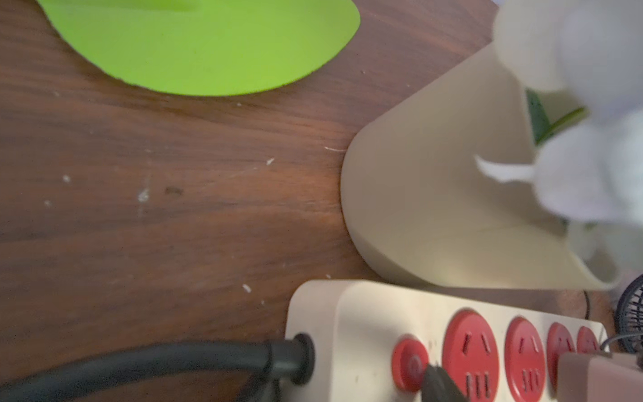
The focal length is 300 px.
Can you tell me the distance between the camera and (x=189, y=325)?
94 mm

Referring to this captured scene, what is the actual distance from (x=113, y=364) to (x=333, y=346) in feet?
0.179

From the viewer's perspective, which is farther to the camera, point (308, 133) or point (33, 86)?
point (308, 133)

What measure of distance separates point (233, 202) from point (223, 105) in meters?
0.034

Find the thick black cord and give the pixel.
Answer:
(101, 370)

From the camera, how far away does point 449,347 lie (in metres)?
0.108

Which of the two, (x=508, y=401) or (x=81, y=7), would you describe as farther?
(x=508, y=401)

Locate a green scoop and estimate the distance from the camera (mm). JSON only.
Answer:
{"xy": [196, 14], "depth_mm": 108}

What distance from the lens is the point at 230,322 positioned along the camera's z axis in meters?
0.100

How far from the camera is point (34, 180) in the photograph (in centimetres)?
8.3

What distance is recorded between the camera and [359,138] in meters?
0.134

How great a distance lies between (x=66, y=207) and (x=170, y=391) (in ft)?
0.179

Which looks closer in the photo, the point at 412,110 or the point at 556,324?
the point at 412,110

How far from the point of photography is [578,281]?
0.081 m

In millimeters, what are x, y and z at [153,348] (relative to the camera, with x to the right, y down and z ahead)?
(-43, 36, 84)

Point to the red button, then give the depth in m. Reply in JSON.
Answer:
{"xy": [408, 363], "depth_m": 0.094}

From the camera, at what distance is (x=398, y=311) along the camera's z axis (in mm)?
99

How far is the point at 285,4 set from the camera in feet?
0.410

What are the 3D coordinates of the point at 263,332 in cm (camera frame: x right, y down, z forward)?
(-1.9, 4.1, 10.5)

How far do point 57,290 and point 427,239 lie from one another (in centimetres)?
10.6
